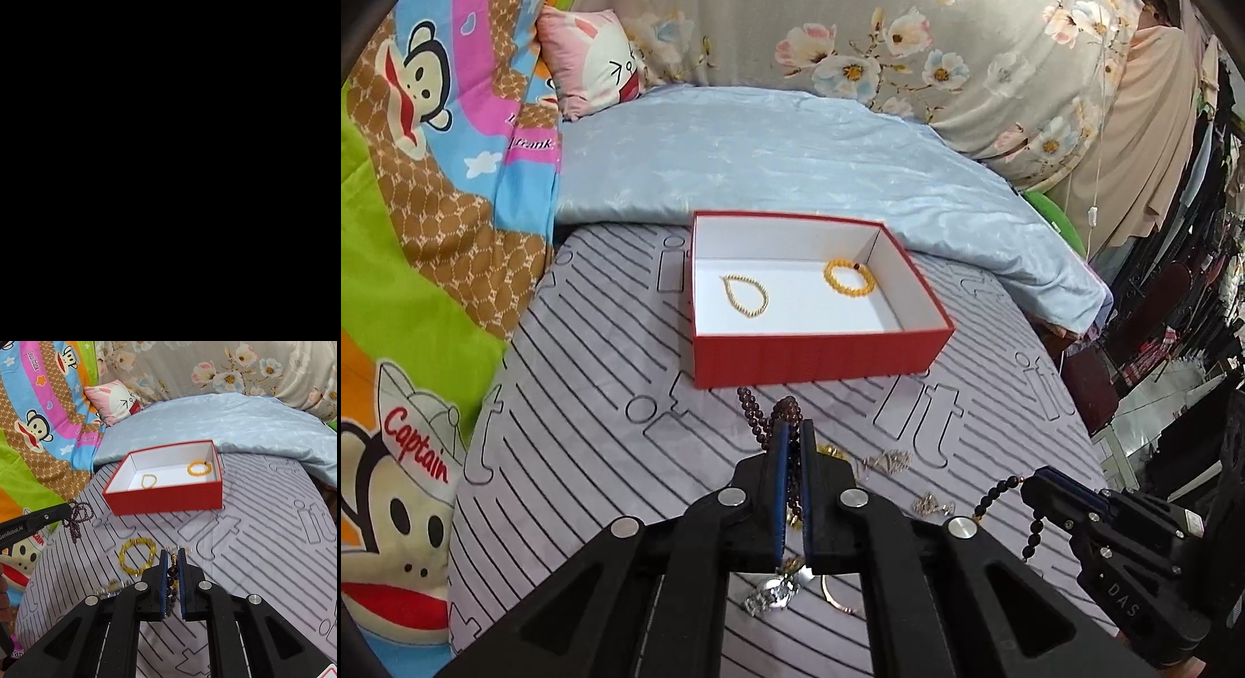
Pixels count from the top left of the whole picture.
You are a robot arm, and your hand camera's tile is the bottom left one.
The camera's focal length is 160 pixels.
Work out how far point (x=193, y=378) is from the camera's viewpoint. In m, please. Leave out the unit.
0.839

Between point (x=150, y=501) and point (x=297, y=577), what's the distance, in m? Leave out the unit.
0.286

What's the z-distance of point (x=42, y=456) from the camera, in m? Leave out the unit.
0.428

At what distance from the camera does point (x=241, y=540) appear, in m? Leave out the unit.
0.237

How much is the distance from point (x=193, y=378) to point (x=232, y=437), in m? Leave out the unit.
0.815

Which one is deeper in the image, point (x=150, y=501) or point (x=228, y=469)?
point (x=228, y=469)

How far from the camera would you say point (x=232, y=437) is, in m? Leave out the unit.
0.422

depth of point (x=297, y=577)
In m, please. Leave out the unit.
0.165

